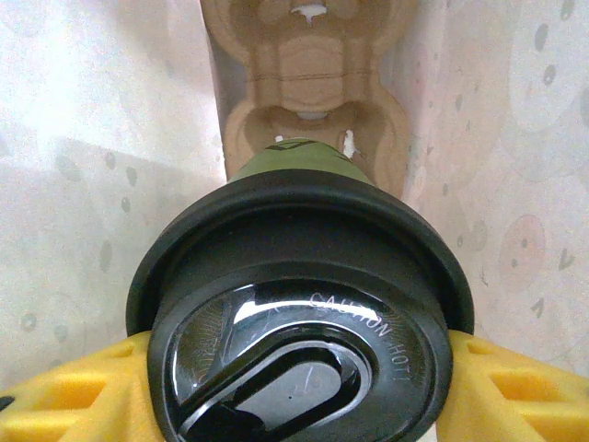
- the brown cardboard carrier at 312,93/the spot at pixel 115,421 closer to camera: the spot at pixel 115,421
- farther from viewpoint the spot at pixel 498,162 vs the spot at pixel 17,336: the spot at pixel 498,162
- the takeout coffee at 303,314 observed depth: 0.071 metres
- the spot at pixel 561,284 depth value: 0.097 metres
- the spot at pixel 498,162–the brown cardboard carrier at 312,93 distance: 0.110 metres
